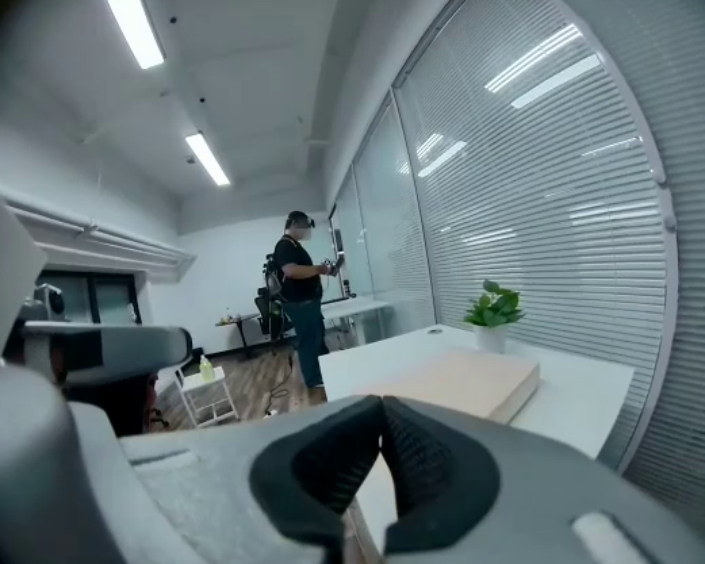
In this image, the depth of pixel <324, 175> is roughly 394 cm.
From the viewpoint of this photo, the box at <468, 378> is 32 cm away.
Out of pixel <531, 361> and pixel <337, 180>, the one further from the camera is pixel <337, 180>.
